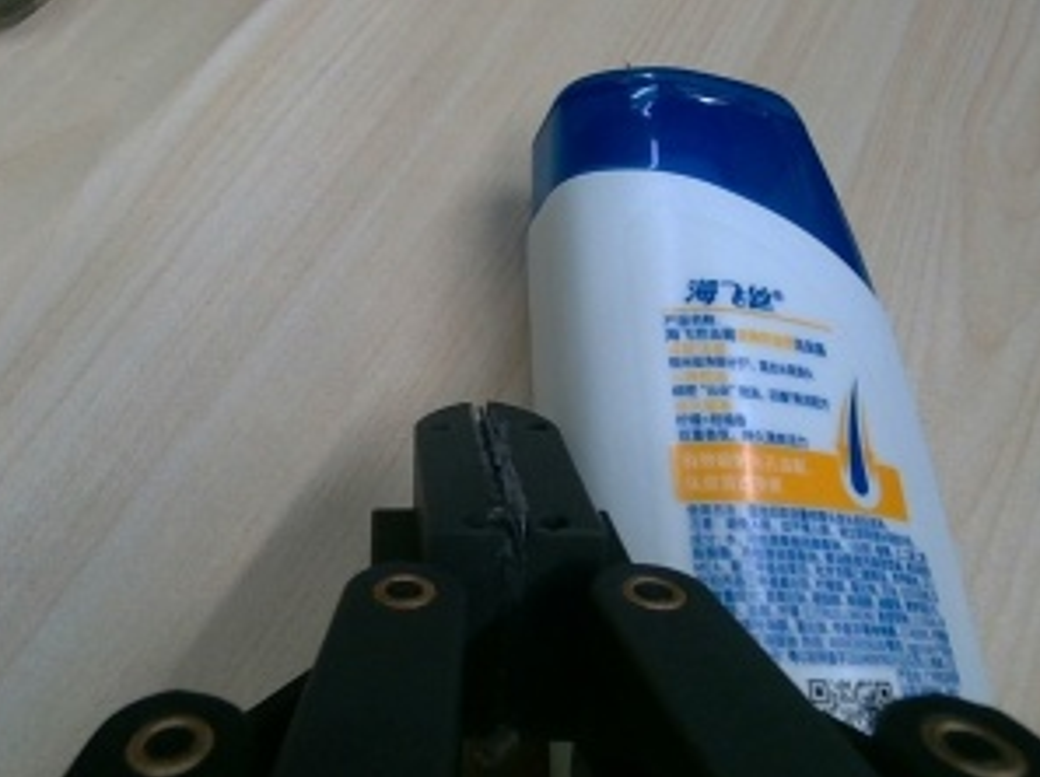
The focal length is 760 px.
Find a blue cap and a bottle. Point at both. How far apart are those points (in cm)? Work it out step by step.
Blue cap: pixel (698, 127), depth ~ 11.3 cm
Bottle: pixel (719, 383), depth ~ 9.6 cm
Difference across the image ~ 3.9 cm
Depth difference = 11.3 - 9.6 = 1.7 cm
Distance = sqrt(difference across the image**2 + depth difference**2) = sqrt(3.9**2 + 1.7**2) = 4.3 cm
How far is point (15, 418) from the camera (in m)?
0.12
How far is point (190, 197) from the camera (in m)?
0.14
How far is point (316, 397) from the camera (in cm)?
12.8
